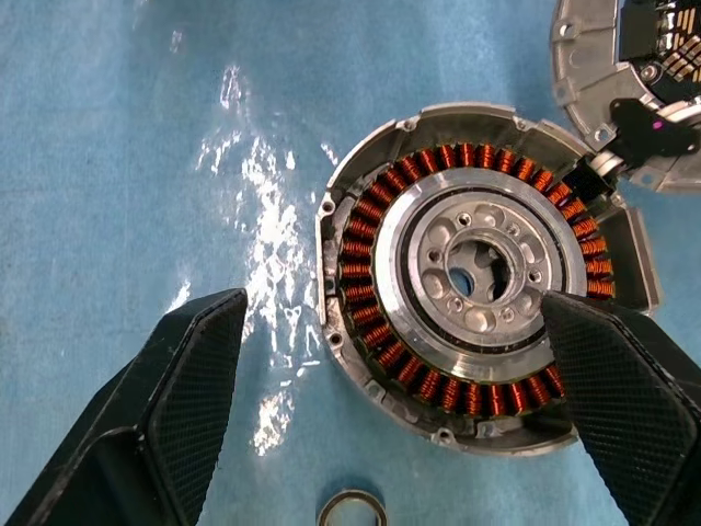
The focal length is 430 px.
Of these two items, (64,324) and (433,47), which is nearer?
(64,324)

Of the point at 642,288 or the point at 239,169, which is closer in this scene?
the point at 642,288

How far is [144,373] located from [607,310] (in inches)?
3.19

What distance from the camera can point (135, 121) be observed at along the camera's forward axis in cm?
14.0

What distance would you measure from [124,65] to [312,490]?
148 mm

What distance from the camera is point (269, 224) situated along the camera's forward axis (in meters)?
0.138

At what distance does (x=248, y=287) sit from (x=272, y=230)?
0.065 feet

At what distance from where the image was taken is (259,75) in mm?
150

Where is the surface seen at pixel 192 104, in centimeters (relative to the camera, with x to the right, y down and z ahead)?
(-5.2, -5.4, 14.4)

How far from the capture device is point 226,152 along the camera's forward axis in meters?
0.141

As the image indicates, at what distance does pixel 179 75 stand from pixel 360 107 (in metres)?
0.063

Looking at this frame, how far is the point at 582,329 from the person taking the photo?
0.280ft

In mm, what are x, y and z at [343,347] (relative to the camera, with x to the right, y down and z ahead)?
(-1, 22, 115)

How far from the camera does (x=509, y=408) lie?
108 mm

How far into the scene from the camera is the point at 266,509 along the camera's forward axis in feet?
0.386

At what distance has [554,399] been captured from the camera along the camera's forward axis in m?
0.108

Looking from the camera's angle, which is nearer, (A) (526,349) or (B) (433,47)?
(A) (526,349)
